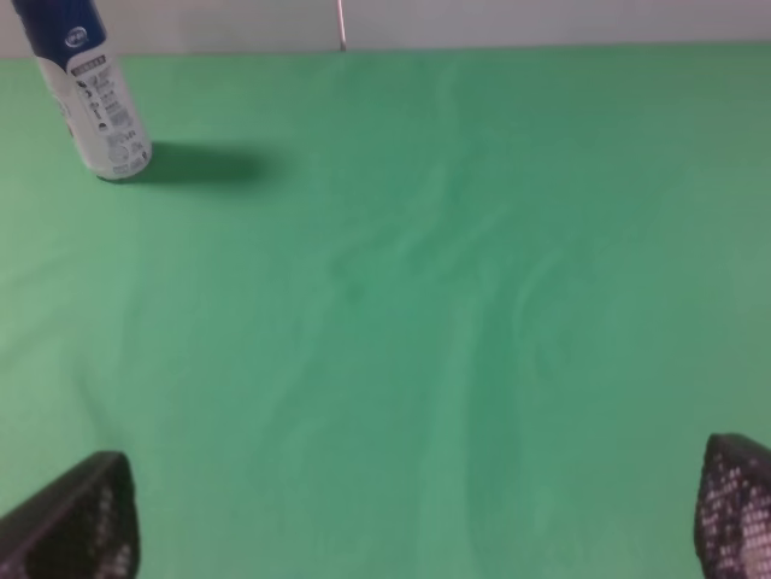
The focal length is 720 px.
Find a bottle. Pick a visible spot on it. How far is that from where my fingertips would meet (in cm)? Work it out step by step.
Where the fingertips would meet: pixel (411, 481), depth ≈ 12.0 cm
Bottle: pixel (90, 98), depth ≈ 49.0 cm
Ahead = object depth − fingertip depth = 49.0 − 12.0 = 37.0 cm
Right of the fingertips ≈ -20.0 cm
Down from the fingertips ≈ -16.1 cm
Distance = √(ahead² + right² + down²) = √(37.0² + (-20.0)² + (-16.1)²) = 45.0 cm
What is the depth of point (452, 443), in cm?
39.2
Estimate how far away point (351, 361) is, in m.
0.430
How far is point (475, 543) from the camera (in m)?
0.356
